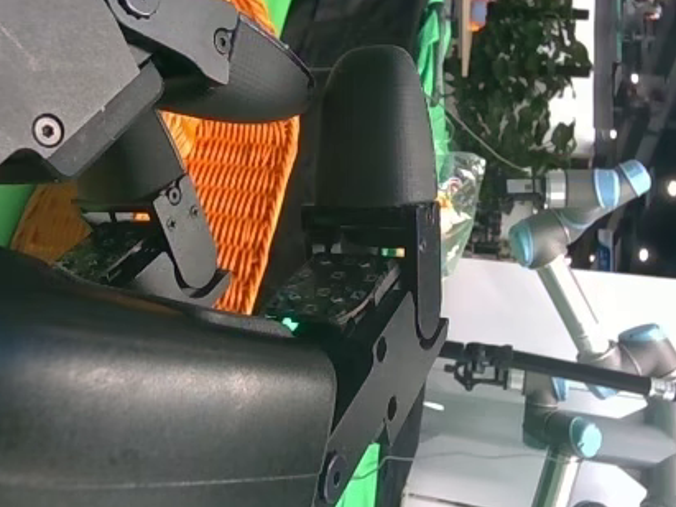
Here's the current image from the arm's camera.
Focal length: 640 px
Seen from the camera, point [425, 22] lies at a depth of 1.20 metres.
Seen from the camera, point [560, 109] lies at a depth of 4.98 metres.
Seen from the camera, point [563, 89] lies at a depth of 5.01 metres.
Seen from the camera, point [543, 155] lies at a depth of 4.76 metres.
